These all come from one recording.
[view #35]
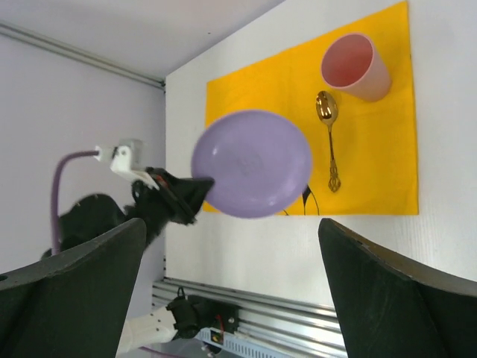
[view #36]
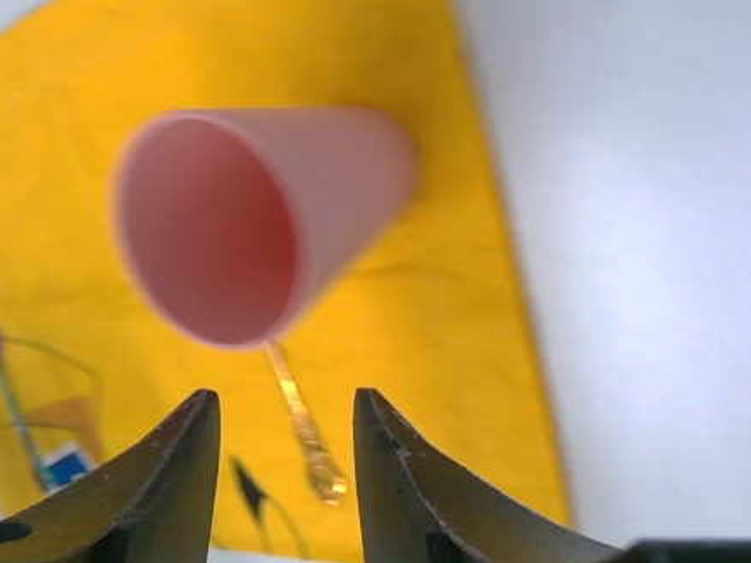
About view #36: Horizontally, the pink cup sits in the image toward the left.
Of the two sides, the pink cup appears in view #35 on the right.
